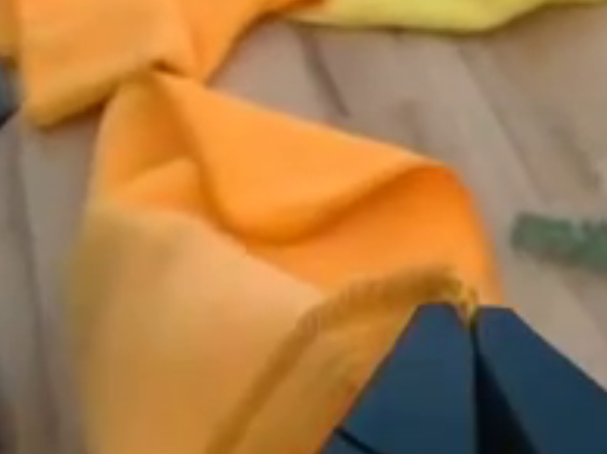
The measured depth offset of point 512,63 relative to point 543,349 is 0.372 meters.
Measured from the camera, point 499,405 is 0.083 meters away.
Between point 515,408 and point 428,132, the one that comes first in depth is point 515,408.
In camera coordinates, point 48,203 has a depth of 0.452 meters.
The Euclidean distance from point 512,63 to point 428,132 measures 0.058 meters.
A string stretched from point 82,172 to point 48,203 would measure 0.021 meters.
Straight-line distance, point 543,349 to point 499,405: 0.013 meters.
